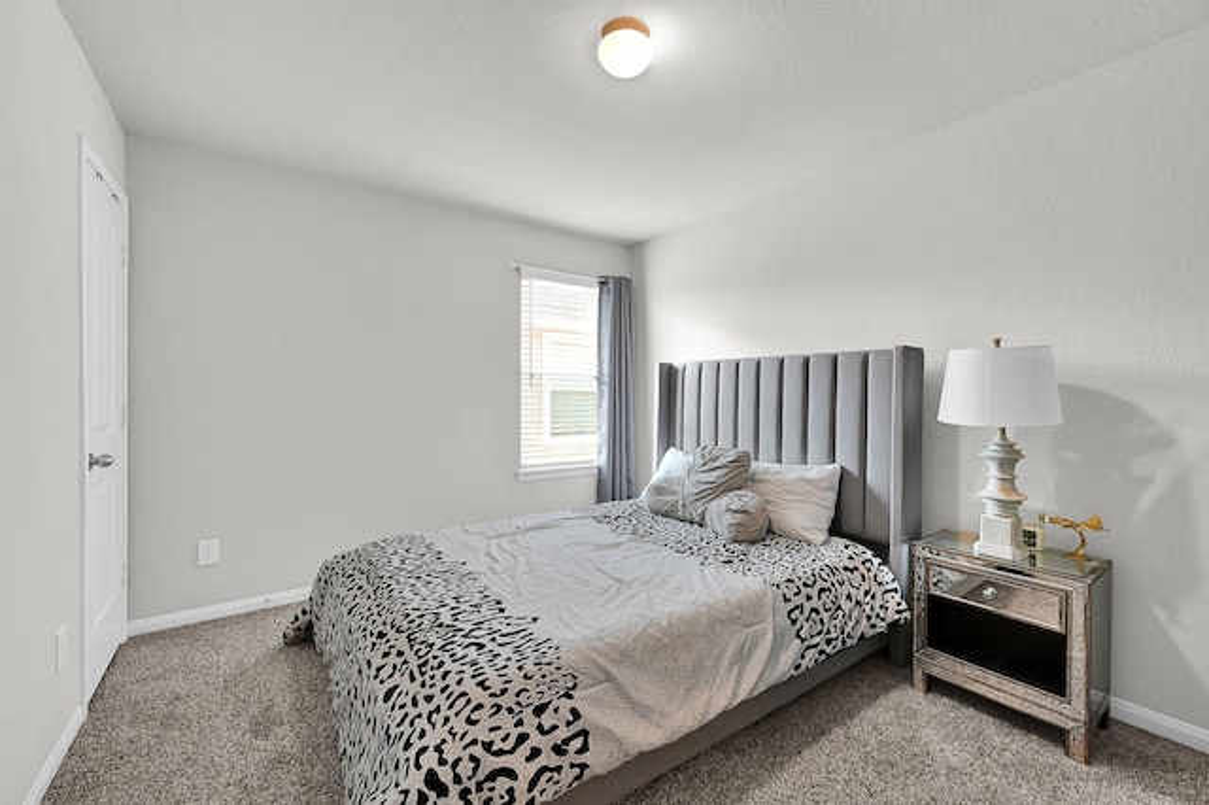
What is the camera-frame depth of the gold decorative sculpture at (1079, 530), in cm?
205.1
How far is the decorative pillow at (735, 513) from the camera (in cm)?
258.8
